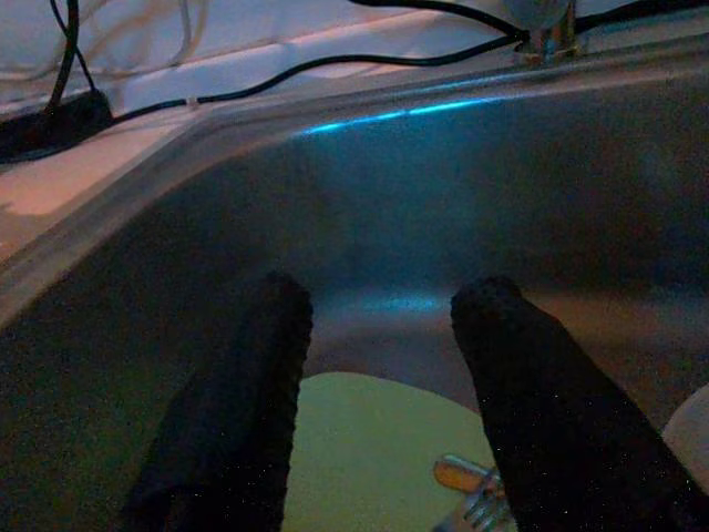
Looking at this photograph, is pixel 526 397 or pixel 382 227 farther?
pixel 382 227

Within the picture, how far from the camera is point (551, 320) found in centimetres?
7.7

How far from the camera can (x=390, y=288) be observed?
13.47 inches

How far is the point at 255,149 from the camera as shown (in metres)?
0.30

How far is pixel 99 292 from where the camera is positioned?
0.754ft

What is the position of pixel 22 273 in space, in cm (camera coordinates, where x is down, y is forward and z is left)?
(0.7, 21.4, 16.1)

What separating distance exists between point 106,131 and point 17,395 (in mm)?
304

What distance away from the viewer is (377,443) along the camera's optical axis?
27.2 cm

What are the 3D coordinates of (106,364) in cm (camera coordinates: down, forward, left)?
(5.4, 22.8, 12.8)

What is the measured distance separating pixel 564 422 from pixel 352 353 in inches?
11.00

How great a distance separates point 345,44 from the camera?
1.157 feet

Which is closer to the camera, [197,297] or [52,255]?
[52,255]

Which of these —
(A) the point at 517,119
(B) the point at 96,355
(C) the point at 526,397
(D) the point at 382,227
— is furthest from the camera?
(D) the point at 382,227

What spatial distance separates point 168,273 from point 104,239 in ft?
0.14

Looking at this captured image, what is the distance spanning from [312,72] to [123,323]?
9.71 inches

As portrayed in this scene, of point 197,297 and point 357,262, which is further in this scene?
point 357,262

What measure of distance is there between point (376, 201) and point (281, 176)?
6.8 cm

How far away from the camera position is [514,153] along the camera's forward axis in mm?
271

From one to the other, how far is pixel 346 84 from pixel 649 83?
0.20m

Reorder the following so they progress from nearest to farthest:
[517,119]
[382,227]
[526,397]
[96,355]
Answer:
1. [526,397]
2. [96,355]
3. [517,119]
4. [382,227]

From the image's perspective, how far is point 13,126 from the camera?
418 millimetres

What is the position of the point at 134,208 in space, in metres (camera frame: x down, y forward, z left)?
(-0.029, 0.259, 0.129)

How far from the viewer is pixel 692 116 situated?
0.766 ft
